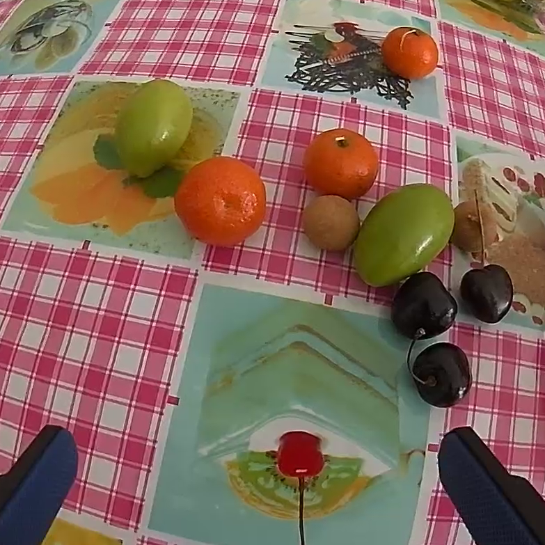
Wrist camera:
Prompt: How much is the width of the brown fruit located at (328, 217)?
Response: 2.5 centimetres

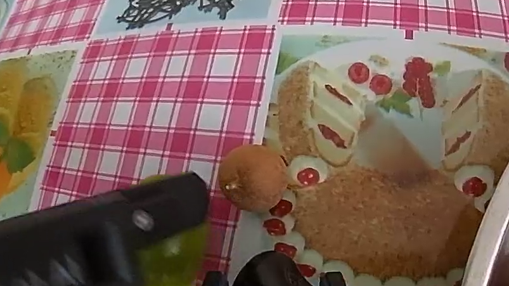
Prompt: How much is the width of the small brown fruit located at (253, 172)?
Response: 2.5 centimetres

